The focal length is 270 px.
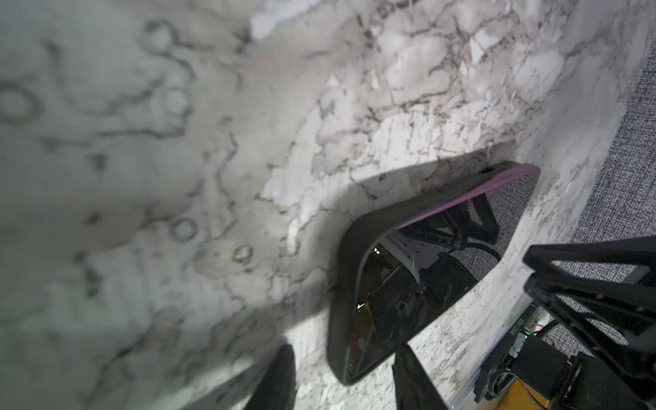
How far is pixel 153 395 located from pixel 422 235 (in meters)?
0.092

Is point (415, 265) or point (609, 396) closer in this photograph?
point (415, 265)

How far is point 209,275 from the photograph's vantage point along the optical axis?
6.9 cm

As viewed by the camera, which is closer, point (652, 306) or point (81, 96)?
point (81, 96)

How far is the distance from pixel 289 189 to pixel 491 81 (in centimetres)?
11.0

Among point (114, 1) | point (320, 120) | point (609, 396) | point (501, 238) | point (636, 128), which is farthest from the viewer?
point (636, 128)

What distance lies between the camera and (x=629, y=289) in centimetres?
13.4

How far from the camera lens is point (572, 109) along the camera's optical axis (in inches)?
8.59

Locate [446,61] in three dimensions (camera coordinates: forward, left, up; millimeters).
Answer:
(98, -44, 49)

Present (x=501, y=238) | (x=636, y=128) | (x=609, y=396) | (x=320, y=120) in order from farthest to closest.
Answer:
(x=636, y=128), (x=609, y=396), (x=501, y=238), (x=320, y=120)

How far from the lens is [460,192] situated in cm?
11.4

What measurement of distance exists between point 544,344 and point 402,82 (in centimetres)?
45.2

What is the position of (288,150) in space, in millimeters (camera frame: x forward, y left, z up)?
(71, 10, 13)

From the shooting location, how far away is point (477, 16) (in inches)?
3.95

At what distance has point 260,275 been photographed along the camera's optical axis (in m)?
0.079

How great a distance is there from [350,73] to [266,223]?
0.145 feet

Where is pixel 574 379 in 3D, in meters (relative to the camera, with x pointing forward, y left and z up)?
(0.328, -0.311, -0.205)

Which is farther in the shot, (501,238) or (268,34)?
(501,238)

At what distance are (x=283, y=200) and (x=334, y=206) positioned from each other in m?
0.019

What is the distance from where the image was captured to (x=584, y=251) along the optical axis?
16.1 centimetres

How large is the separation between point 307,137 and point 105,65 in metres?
0.041

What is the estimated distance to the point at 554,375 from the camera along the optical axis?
34.5 cm

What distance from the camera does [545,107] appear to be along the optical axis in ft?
0.580
